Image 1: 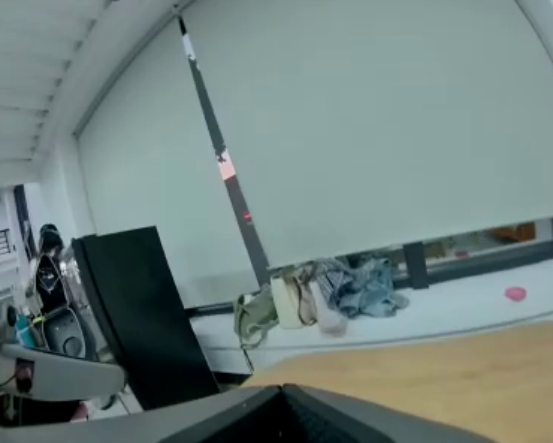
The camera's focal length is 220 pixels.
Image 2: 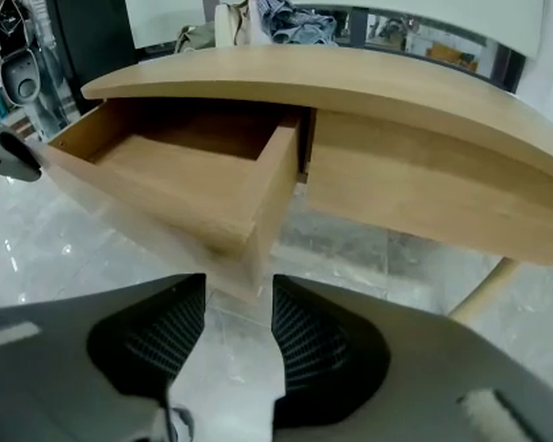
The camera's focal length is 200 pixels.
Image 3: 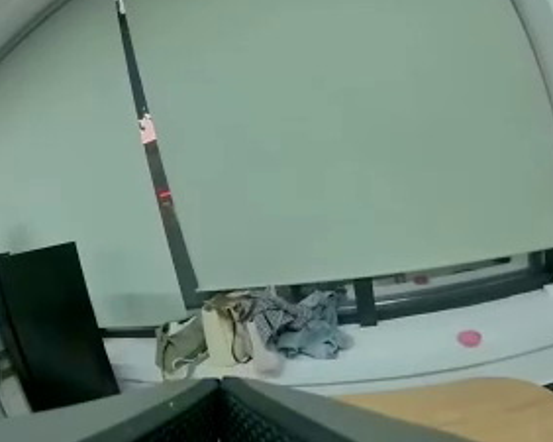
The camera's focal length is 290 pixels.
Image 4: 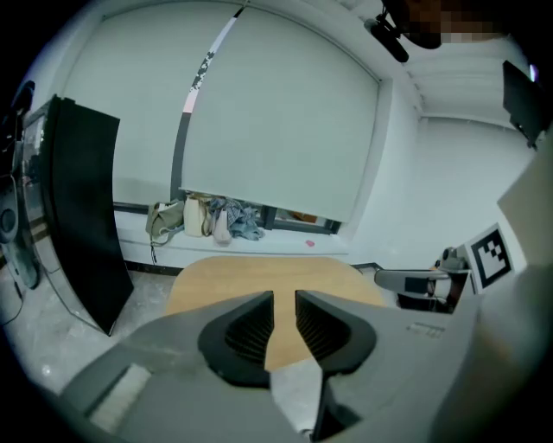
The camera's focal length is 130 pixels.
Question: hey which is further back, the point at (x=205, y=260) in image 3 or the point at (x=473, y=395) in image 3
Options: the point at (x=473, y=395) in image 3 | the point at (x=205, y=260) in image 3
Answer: the point at (x=205, y=260) in image 3

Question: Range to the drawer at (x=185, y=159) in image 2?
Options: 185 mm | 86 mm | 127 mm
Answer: 185 mm

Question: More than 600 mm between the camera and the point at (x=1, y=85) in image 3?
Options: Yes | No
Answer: Yes

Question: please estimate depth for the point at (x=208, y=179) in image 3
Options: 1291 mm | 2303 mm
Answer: 1291 mm

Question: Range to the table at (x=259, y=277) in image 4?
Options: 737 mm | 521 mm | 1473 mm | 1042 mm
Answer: 521 mm

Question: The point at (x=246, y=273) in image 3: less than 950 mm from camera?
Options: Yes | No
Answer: No

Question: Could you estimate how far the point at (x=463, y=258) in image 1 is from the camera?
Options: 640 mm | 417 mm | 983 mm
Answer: 983 mm

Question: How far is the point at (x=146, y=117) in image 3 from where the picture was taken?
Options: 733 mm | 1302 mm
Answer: 1302 mm

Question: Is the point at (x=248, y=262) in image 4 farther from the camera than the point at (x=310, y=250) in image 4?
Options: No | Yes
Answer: No

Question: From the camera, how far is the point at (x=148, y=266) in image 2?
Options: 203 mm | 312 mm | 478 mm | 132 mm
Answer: 478 mm

